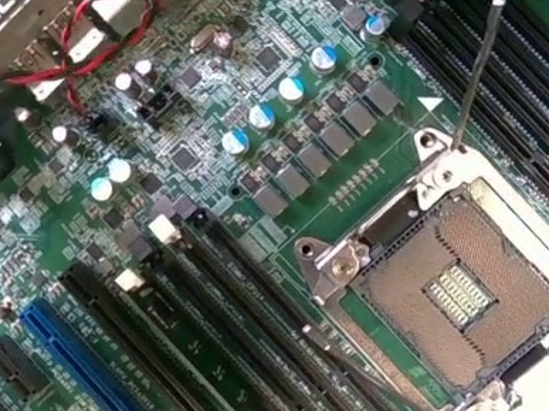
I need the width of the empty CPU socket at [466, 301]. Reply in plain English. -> The empty CPU socket at [466, 301] has a width of 5.9 cm.
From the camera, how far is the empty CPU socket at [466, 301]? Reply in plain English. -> The empty CPU socket at [466, 301] lies at roughly 19.6 cm from the camera.
